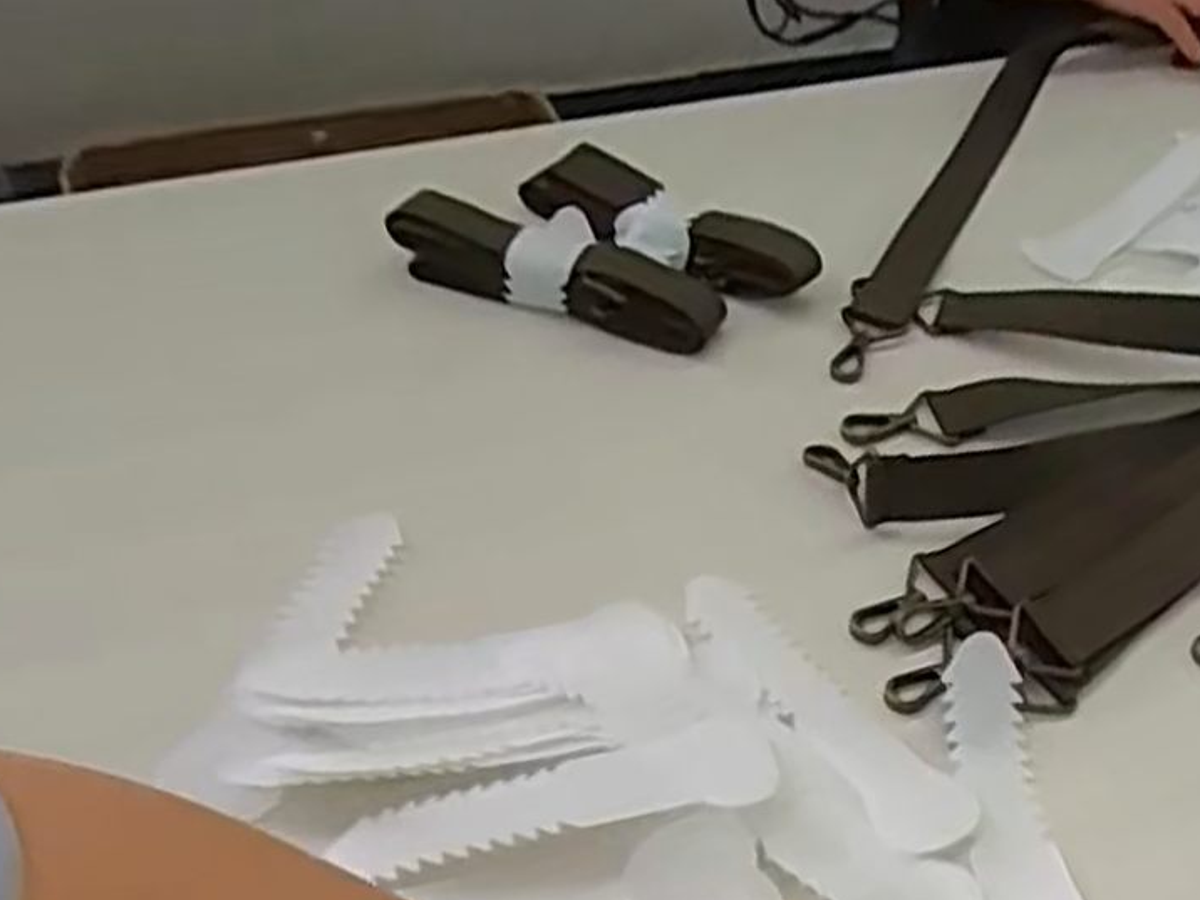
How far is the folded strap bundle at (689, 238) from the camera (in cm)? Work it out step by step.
Edges: (537, 170), (809, 284)
Physical size ~ 18.1 cm
Size in pixels = sqrt((809 - 537)**2 + (284 - 170)**2) = 295 px
Focal length ~ 1310 px
Distance = focal length * physical size / size in pixels = 1310 * 18.1 / 295 = 80.4 cm
